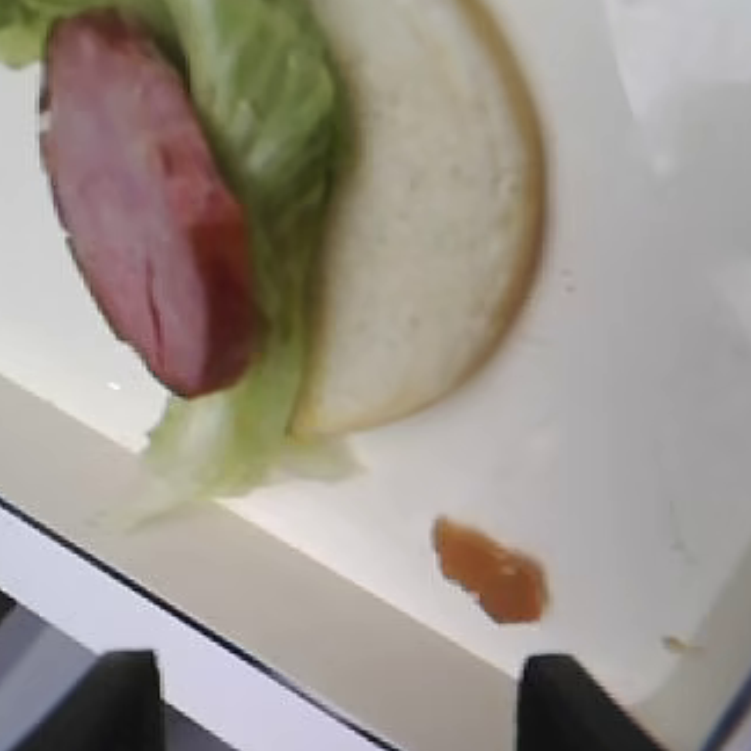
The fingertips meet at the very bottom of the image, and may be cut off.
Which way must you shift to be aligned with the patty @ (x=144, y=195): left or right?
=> left
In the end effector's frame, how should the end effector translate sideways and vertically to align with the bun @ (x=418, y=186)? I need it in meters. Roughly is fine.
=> 0.01 meters right, then 0.05 meters up
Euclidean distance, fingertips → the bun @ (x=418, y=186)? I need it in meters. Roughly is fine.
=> 0.09 meters
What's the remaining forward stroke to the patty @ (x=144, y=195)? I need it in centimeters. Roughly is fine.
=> 7 centimeters
